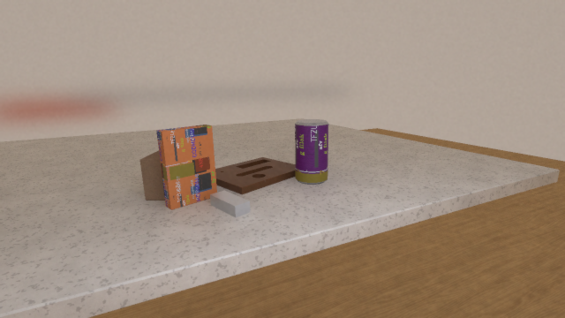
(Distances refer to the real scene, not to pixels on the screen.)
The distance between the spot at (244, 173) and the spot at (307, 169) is 14.1 cm.
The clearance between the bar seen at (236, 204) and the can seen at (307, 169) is 15.4 cm.
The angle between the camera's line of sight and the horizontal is 14 degrees.
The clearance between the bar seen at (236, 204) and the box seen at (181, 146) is 2.6 cm.
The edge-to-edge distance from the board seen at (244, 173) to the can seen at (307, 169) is 0.8 cm.
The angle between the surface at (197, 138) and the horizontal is 90 degrees.
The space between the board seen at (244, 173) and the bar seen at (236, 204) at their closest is 3.7 cm.
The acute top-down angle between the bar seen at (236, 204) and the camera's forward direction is 44 degrees.
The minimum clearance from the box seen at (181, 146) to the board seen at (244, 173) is 3.4 cm.
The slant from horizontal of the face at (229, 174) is 0 degrees.
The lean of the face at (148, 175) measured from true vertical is 0 degrees.
